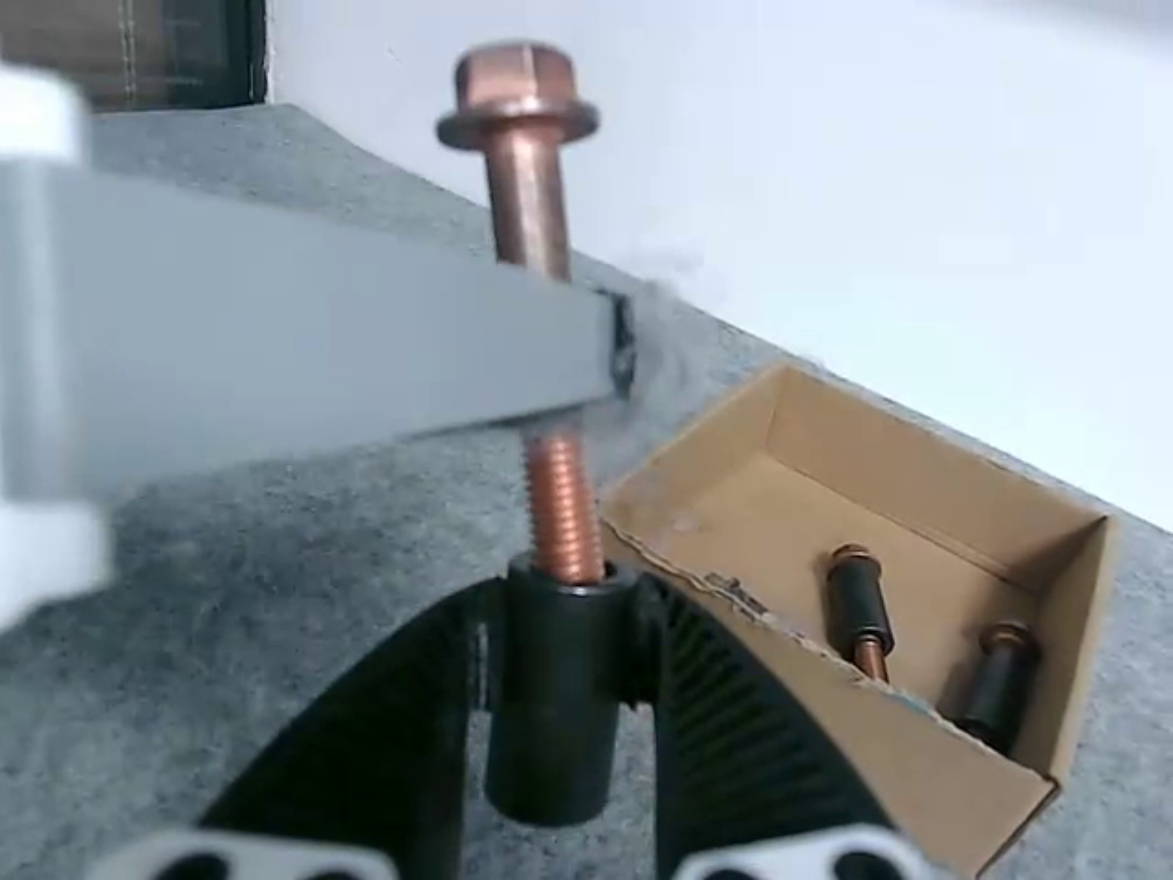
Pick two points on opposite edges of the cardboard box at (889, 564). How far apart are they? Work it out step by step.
Physical size ≈ 16.5 cm
Opposite edges: (721, 405), (1075, 740)
Apparent size = sqrt((1075 - 721)^2 + (740 - 405)^2) = 487 px
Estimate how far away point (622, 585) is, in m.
0.122
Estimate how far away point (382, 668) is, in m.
0.102
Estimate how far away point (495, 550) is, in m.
0.309
